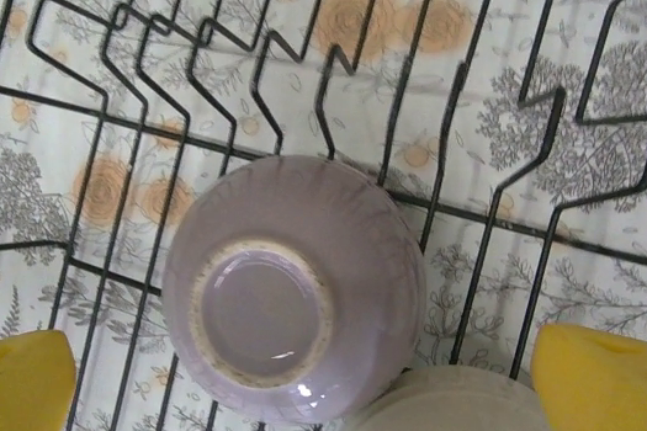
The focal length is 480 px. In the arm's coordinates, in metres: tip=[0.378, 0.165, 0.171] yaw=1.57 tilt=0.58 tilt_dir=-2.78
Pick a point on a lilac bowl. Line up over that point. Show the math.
Lilac bowl: at (295, 281)
Spot straight below the gripper: (347, 294)
Error right in the image ≈ -0.017 m
Error up in the image ≈ 0.005 m
Image right, in the arm's axes = (cos(yaw), sin(yaw)) = (cos(1.57), sin(1.57)) = (0.001, 1.000)
Image up, in the arm's axes = (-sin(yaw), cos(yaw)) = (-1.000, 0.001)
Move = error right · image right + error up · image up = -0.017 · (0.001, 1.000) + 0.005 · (-1.000, 0.001) = (-0.005, -0.017) m
Target = tip + move = (0.378, 0.165) + (-0.005, -0.017) = (0.373, 0.148) m
Length of the move = √((-0.005)² + (-0.017)²) = 0.018 m
Lined up to begin with (within 0.02 m)? 0.018 < 0.02, so yes
